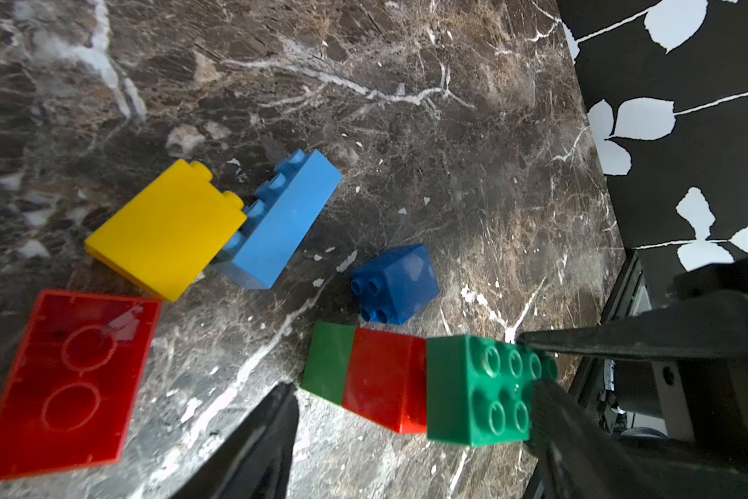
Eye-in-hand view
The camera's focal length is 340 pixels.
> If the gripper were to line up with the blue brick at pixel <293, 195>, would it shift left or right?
left
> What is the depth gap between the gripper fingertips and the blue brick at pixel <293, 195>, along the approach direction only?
3 inches
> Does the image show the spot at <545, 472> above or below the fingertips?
below
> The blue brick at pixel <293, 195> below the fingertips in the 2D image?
no
